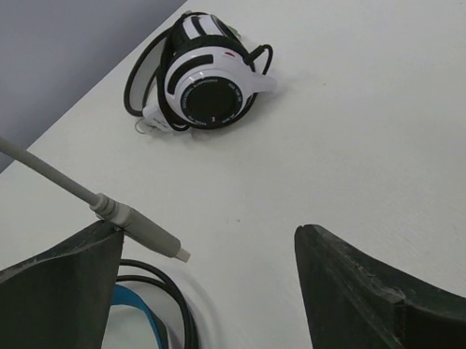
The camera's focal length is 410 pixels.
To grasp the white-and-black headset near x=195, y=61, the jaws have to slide left.
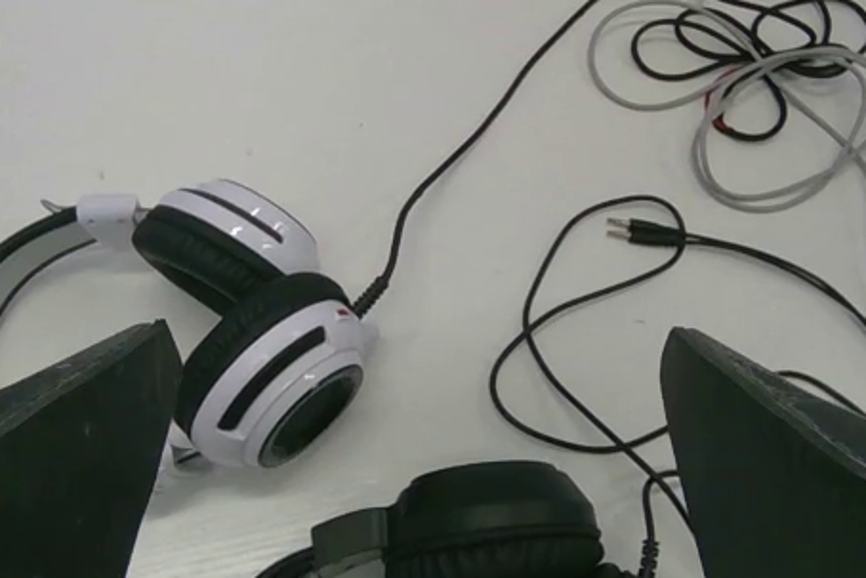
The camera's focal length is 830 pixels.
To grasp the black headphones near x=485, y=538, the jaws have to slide right.
